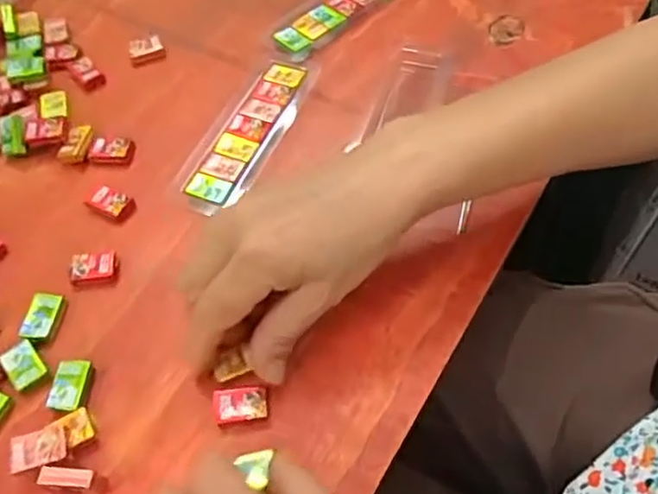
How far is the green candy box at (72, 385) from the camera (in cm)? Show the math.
Edges: (77, 359), (63, 411)
True size ≈ 2.7 cm
Apparent size = √((77 − 63)² + (411 − 359)²) = 54 px
Focal length ≈ 610 px
Distance from the camera = focal length × true size / apparent size = 610 × 2.7 / 54 = 30.5 cm
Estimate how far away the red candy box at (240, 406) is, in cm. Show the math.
Edges: (213, 408), (267, 400)
True size ≈ 2.7 cm
Apparent size = √((267 − 213)² + (408 − 400)²) = 55 px
Distance from the camera = focal length × true size / apparent size = 610 × 2.7 / 55 = 29.9 cm
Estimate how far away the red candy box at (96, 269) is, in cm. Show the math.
Edges: (69, 270), (117, 264)
True size ≈ 2.7 cm
Apparent size = √((117 − 69)² + (270 − 264)²) = 48 px
Distance from the camera = focal length × true size / apparent size = 610 × 2.7 / 48 = 34.3 cm
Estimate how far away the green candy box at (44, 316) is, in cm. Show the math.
Edges: (52, 293), (32, 340)
True size ≈ 2.7 cm
Apparent size = √((52 − 32)² + (340 − 293)²) = 51 px
Distance from the camera = focal length × true size / apparent size = 610 × 2.7 / 51 = 32.3 cm
